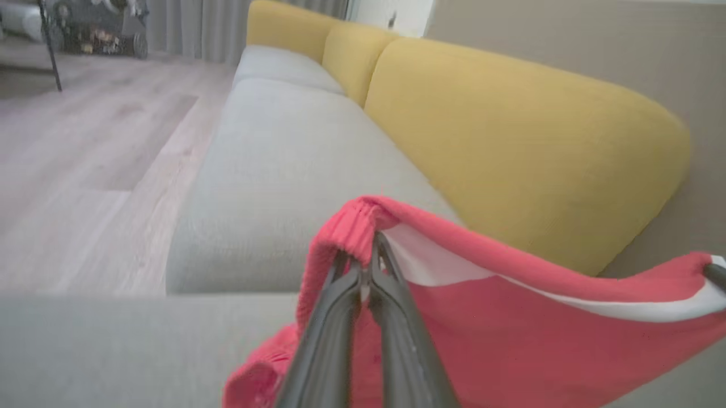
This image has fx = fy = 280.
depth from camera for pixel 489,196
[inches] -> 24.1
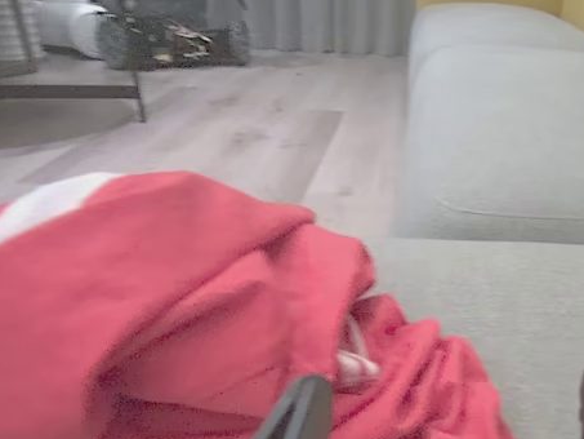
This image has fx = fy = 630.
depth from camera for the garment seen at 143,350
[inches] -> 8.6
